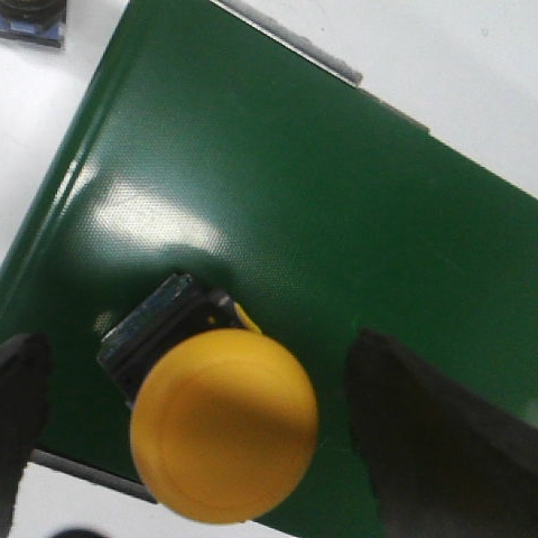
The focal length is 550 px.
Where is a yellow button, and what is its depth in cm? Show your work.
Location: (224, 419)
Endpoints: (131, 426), (317, 426)
Apparent size = 317 - 131 = 186 px
True size ≈ 4.1 cm
Distance = focal length · true size / apparent size = 550 · 4.1 / 186 = 12.1 cm
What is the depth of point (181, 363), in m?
0.12
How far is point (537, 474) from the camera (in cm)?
6.6
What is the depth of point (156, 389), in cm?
11.6
